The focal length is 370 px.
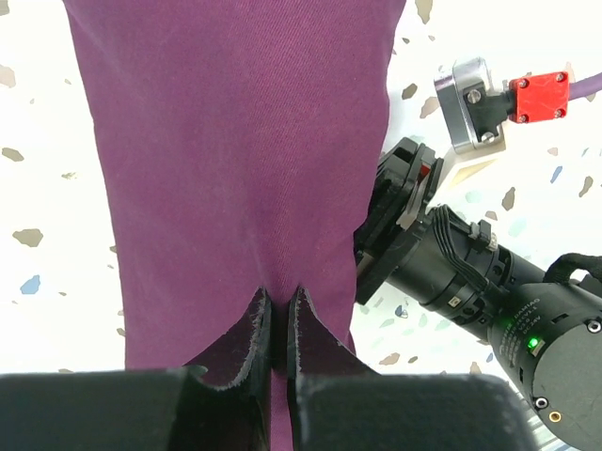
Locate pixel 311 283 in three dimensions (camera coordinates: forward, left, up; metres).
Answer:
(0.142, -0.002, -0.021)

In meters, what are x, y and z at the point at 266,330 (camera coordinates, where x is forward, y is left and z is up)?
(0.100, 0.011, -0.028)

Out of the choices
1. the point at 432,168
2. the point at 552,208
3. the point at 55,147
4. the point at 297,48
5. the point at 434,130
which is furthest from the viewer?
the point at 552,208

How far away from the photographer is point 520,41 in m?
0.274

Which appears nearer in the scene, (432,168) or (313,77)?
(313,77)

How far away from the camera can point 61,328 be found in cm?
28.4

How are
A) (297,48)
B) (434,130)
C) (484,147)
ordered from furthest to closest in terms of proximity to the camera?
(434,130) > (484,147) > (297,48)

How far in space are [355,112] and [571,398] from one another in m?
0.142

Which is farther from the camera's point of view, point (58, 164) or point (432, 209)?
point (58, 164)

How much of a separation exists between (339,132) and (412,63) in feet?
0.572

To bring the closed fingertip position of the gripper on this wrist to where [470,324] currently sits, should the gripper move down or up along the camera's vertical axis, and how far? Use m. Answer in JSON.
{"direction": "down", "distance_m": 0.032}

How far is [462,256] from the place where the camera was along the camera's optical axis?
0.689 ft

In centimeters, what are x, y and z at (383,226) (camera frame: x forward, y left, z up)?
(19.7, -4.1, 0.1)

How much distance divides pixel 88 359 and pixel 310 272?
9.95 inches

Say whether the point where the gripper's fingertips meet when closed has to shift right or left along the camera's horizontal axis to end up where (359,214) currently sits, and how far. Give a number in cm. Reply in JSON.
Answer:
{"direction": "right", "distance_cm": 3.0}

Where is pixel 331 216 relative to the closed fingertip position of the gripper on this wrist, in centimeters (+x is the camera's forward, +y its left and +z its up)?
(-0.7, -1.8, 2.9)

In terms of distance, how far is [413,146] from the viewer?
22.3 centimetres

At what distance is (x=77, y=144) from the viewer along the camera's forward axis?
0.249 m

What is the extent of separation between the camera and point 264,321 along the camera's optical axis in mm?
103

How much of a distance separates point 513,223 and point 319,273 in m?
0.248

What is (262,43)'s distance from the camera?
116mm

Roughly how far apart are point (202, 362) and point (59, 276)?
10.08 inches

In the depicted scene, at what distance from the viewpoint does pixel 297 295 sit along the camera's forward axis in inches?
4.92

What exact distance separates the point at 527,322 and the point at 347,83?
0.449ft

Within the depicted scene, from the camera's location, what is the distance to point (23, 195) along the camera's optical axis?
0.829 ft

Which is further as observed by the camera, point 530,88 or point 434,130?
point 434,130

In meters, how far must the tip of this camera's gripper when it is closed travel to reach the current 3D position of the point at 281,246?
0.028
